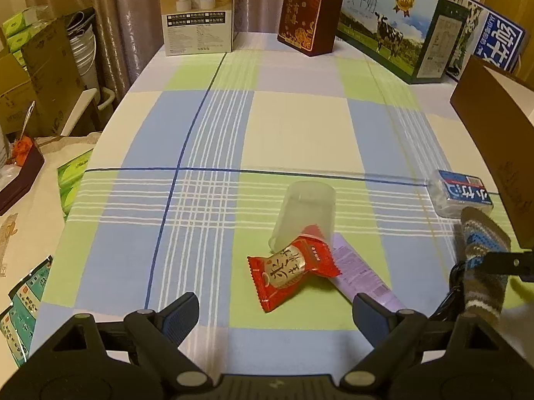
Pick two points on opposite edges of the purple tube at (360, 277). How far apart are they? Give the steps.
Actual size ≈ 3.1 cm
Opposite edges: (343, 293), (371, 268)
Size in the image = √((371 - 343)² + (293 - 268)²) = 38 px
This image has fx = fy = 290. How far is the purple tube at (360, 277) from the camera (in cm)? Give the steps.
Distance from the camera = focal length · actual size / size in the image = 290 · 3.1 / 38 = 23.7 cm
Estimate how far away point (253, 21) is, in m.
1.130
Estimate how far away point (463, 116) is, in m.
0.417
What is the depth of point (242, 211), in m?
0.282
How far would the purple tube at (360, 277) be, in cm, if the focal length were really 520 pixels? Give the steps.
Distance from the camera = focal length · actual size / size in the image = 520 · 3.1 / 38 = 42.4 cm
